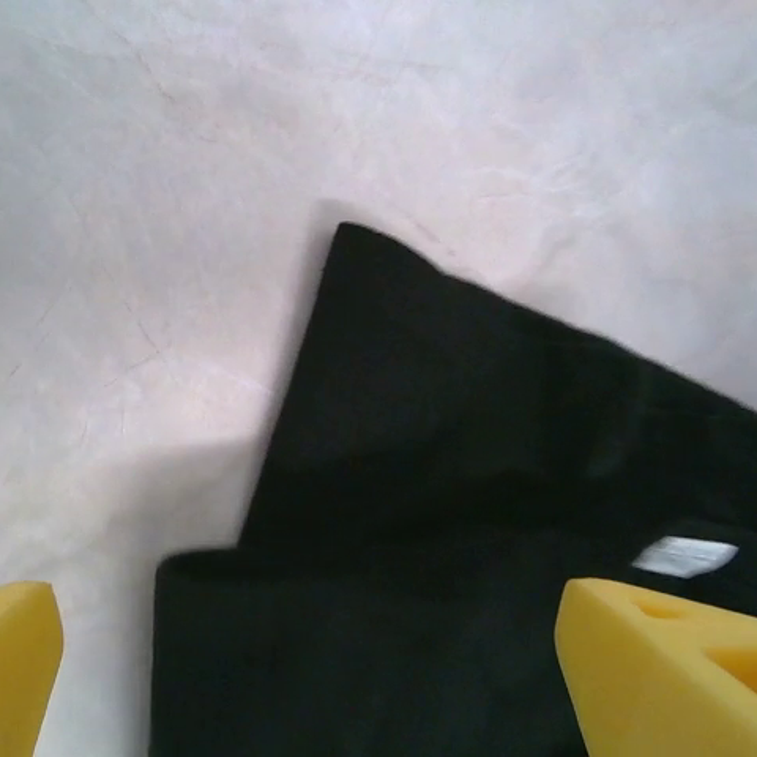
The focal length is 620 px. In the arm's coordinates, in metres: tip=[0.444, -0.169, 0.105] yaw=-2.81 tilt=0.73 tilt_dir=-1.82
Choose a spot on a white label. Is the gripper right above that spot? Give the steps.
White label: at (683, 555)
Where the gripper would land: (174, 552)
Error right in the picture: about 0.157 m
Error up in the picture: about -0.007 m
Picture right, in the arm's axes = (cos(yaw), sin(yaw)) = (cos(-2.81), sin(-2.81)) = (-0.946, -0.326)
Picture up, in the arm's axes = (-sin(yaw), cos(yaw)) = (0.326, -0.946)
Move = error right * picture right + error up * picture up = 0.157 * (-0.946, -0.326) + (-0.007) * (0.326, -0.946) = (-0.151, -0.045) m
New position = tip + move = (0.444, -0.169) + (-0.151, -0.045) = (0.293, -0.214) m
Length of the move = sqrt((-0.151)^2 + (-0.045)^2) = 0.158 m
Lined up (within 0.02 m)? 0.158 >= 0.02, so no
